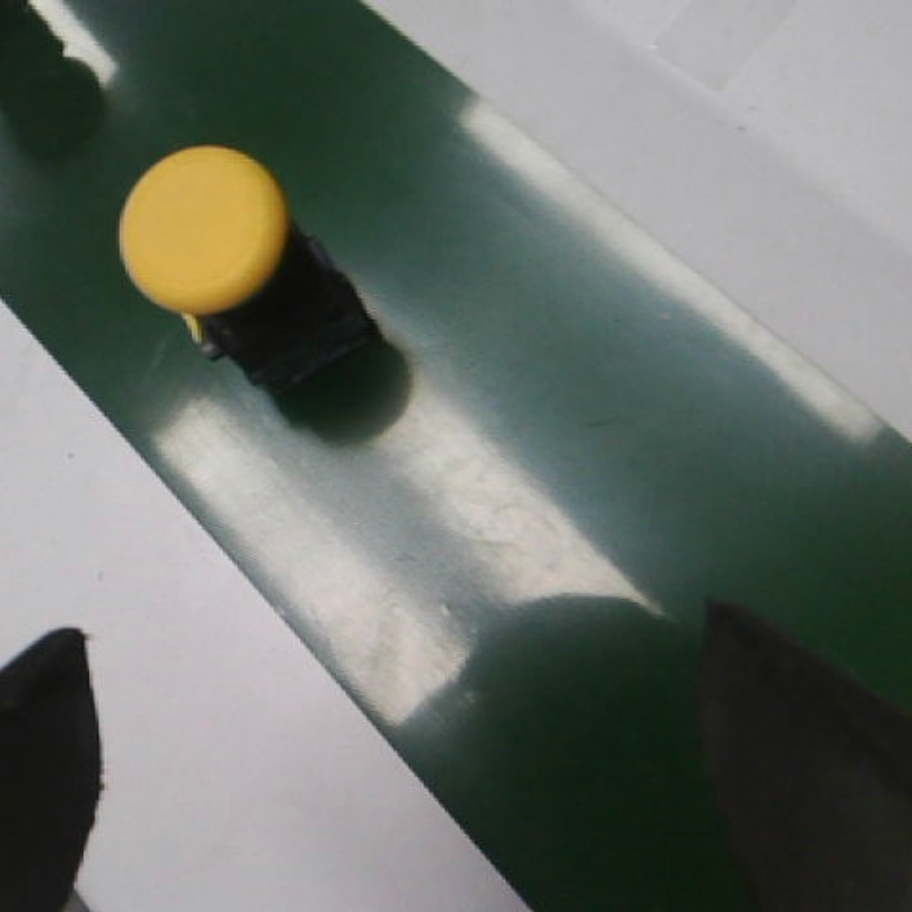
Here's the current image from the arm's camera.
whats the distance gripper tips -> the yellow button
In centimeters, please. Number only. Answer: 11.2
